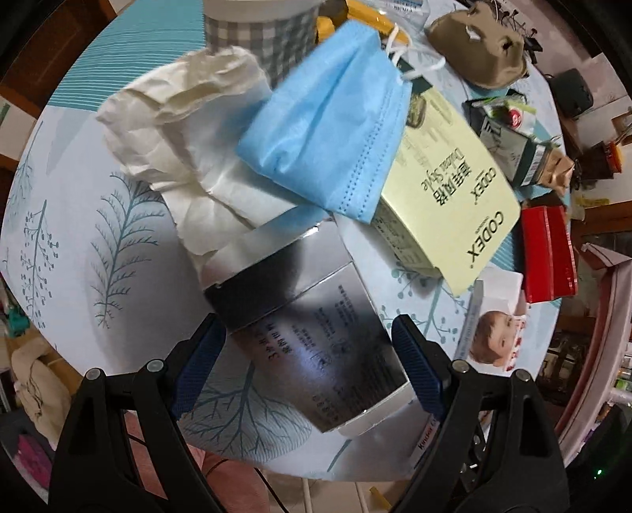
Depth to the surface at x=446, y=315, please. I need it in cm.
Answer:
roughly 20.2 centimeters
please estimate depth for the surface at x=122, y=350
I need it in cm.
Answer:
roughly 15.9 centimeters
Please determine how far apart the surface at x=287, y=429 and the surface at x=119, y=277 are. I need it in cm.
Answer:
roughly 20.2 centimeters
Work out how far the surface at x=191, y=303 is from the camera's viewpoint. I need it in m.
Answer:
roughly 0.172 meters
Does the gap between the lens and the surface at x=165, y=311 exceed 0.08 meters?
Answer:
yes
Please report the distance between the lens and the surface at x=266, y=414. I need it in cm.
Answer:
roughly 17.4 centimeters
